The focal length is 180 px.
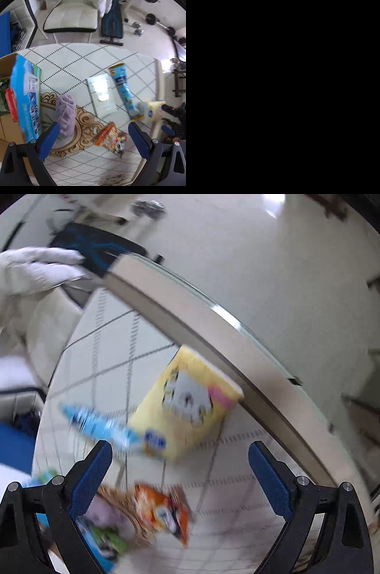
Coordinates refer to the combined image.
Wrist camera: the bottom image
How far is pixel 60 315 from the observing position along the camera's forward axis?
0.59 meters

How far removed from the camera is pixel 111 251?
78.6 centimetres

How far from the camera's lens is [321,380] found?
77.9cm

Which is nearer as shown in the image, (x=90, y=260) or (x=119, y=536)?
(x=119, y=536)

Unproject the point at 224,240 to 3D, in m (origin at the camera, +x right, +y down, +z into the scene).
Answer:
(0.214, -0.817, 0.772)

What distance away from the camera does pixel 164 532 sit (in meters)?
0.26

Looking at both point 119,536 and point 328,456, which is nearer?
point 328,456

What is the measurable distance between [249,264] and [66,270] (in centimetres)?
93.3

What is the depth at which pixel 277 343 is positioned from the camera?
0.81 meters

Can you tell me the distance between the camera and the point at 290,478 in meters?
0.07

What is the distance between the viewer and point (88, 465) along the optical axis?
0.256 ft

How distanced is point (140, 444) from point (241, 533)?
9.40 inches

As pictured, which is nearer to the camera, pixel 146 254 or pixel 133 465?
pixel 133 465

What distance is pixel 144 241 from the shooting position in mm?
860

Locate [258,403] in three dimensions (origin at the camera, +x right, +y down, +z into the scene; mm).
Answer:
(76, 21, 187)

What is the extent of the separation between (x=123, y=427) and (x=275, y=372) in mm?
195

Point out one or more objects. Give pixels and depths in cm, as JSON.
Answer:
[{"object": "yellow tissue pack", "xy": [187, 405], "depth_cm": 18.4}]

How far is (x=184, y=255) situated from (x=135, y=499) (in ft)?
3.61
